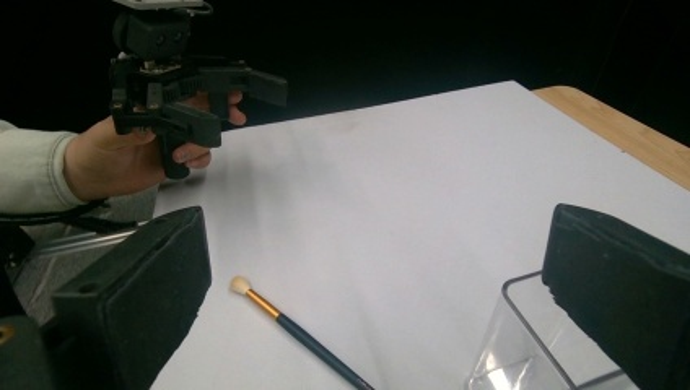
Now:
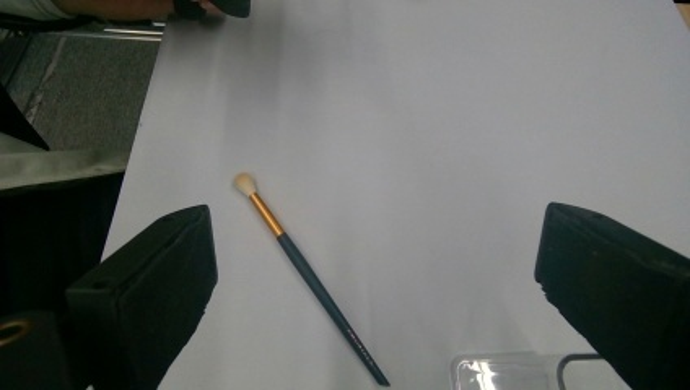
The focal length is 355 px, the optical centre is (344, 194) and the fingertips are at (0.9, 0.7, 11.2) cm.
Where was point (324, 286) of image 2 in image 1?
[327, 349]
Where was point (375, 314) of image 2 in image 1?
[380, 362]
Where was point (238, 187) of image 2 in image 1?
[234, 288]
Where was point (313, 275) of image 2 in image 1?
[313, 339]
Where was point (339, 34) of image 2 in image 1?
[295, 165]
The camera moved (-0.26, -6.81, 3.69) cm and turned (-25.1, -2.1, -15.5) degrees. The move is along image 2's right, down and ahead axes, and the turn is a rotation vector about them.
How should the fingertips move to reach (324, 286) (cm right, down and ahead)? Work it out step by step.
Match in image 1: (327, 349)
Lens distortion: small
With the camera's turn undone = (327, 349) rotated by (25.1, 2.1, 15.5) degrees = (324, 179)
Shift in y = 179 − 286 = -107 px
Pixels from centre = 179 − 194 = -15 px
Depth = (focal length × move down − pixels from centre × move ahead) ÷ shift = (355 × (-6.81) − (-15) × 3.69) ÷ (-107) = (-2417.55 − (-55.35)) ÷ (-107) = -2362.2 ÷ (-107) = 22.1 cm
Right of the camera = (x − centre x) × depth ÷ focal length = (324 − 344) × 22.1 ÷ 355 = -1.2 cm
Down from the camera = (y − centre y) × depth ÷ focal length = (286 − 194) × 22.1 ÷ 355 = 5.7 cm
Offset = (right, down, depth) − fingertips = (-1.2, 5.7, 22.1) − (0.9, 0.7, 11.2) = (-2.1, 5.0, 10.9) cm
If I closed now, would that point be between the fingertips? no
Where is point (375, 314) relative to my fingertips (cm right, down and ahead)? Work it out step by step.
Match in image 1: (380, 362)
Lens distortion: small
With the camera's turn undone = (380, 362) rotated by (25.1, 2.1, 15.5) degrees = (367, 202)
Shift in y = 202 − 314 = -112 px
Pixels from centre = 202 − 194 = 8 px
Depth = (focal length × move down − pixels from centre × move ahead) ÷ shift = (355 × (-6.81) − 8 × 3.69) ÷ (-112) = (-2417.55 − 29.52) ÷ (-112) = -2447.07 ÷ (-112) = 21.8 cm
Right of the camera = (x − centre x) × depth ÷ focal length = (375 − 344) × 21.8 ÷ 355 = 1.9 cm
Down from the camera = (y − centre y) × depth ÷ focal length = (314 − 194) × 21.8 ÷ 355 = 7.4 cm
Offset = (right, down, depth) − fingertips = (1.9, 7.4, 21.8) − (0.9, 0.7, 11.2) = (1.0, 6.7, 10.6) cm
If I closed now, would that point be between the fingertips? no
